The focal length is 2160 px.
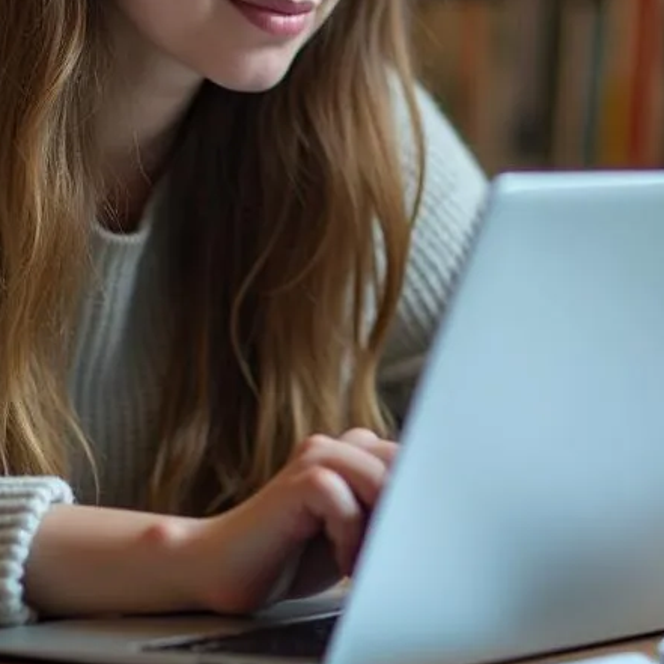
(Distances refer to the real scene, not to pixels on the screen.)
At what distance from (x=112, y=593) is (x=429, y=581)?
8.4 inches

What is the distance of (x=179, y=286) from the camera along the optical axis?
1.55 m

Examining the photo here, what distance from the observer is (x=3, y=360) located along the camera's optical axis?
135 centimetres

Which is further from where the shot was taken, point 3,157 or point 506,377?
point 3,157

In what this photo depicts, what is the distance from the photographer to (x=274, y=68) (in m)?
1.39

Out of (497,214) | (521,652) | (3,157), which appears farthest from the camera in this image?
(3,157)

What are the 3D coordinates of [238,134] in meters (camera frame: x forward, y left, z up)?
(1.56, 0.07, 0.14)

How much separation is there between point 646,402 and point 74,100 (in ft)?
1.93

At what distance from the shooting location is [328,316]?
1506mm

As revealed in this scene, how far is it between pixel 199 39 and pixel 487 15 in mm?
1111

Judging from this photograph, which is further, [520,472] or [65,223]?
[65,223]

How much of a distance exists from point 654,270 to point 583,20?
1500 millimetres

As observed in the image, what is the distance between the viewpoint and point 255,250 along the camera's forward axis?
153 cm

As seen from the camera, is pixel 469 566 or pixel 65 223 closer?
pixel 469 566

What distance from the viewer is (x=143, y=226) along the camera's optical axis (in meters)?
1.51

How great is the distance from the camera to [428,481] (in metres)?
0.86

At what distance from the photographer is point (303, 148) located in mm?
1536

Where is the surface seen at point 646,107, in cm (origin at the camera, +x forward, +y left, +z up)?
(227, -33, 24)

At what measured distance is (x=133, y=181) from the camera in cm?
152

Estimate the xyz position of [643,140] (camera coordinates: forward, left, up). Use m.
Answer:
(2.28, -0.33, 0.20)

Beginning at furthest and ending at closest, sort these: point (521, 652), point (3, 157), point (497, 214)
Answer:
point (3, 157), point (521, 652), point (497, 214)

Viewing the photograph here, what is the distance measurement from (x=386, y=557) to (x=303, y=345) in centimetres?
65

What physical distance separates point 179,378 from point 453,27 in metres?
1.05
